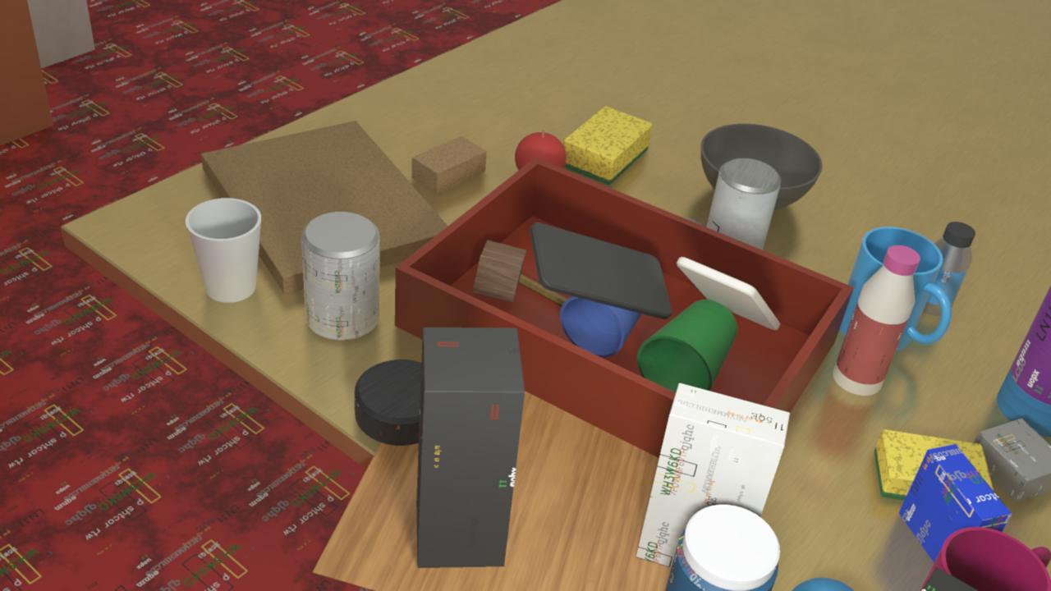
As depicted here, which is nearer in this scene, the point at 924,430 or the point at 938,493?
the point at 938,493

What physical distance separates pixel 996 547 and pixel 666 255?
46.6 centimetres

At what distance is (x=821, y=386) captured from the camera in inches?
43.95

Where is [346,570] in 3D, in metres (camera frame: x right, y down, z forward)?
(-0.144, 0.222, 0.895)

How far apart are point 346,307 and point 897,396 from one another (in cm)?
55.4

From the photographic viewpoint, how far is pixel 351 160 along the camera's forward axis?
132.1cm

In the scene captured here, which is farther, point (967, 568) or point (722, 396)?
point (967, 568)

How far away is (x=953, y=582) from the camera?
796mm

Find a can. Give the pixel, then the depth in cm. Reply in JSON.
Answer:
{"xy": [341, 275], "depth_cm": 105.1}

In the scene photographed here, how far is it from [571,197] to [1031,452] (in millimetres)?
537

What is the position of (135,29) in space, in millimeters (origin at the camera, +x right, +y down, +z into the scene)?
(-1127, -766, 3211)

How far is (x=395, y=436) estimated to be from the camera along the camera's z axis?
39.03 inches

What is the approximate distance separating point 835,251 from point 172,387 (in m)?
1.335

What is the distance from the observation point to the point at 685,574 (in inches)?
31.73

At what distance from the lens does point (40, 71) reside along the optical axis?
8.788 ft

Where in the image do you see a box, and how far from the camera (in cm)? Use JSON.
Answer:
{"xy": [709, 464], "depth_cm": 84.1}

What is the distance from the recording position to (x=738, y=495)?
0.851 metres

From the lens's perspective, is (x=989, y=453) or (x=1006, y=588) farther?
(x=989, y=453)

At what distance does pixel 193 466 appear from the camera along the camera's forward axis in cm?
196.8
